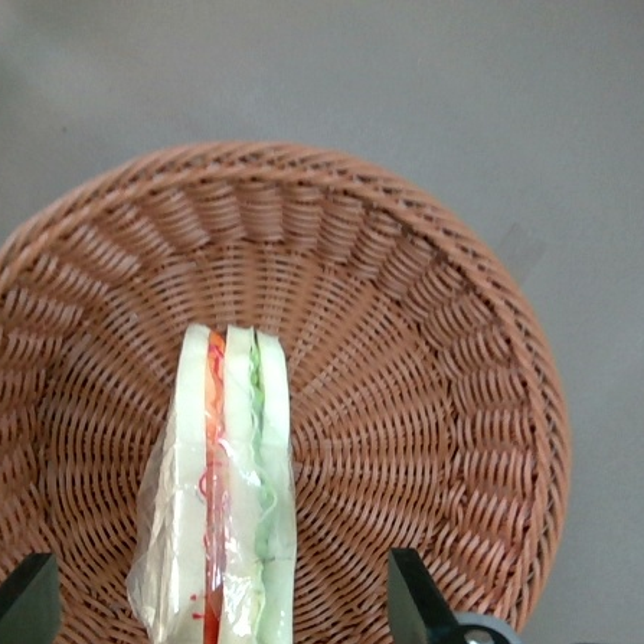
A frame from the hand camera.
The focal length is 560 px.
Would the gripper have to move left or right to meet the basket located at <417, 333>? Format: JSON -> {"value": "right"}
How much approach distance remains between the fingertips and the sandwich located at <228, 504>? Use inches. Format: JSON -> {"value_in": 1.9}
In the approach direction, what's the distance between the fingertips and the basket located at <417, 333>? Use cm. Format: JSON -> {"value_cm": 14.0}
